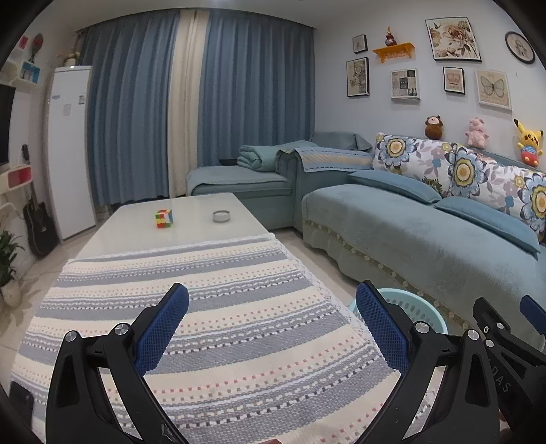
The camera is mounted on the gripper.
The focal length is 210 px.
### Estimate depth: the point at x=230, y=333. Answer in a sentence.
From where the picture was taken, the point at x=230, y=333 is about 1.0ft away.

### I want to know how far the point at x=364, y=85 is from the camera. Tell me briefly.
The point at x=364, y=85 appears at a camera distance of 5.3ft.

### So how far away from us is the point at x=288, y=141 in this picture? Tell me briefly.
Measured from the camera, the point at x=288, y=141 is 8.1ft away.

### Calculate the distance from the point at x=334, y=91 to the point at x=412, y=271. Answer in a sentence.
In the real scene, the point at x=334, y=91 and the point at x=412, y=271 are separated by 7.4ft, point to point.

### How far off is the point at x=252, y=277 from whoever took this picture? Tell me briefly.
The depth at the point at x=252, y=277 is 1.5ft.

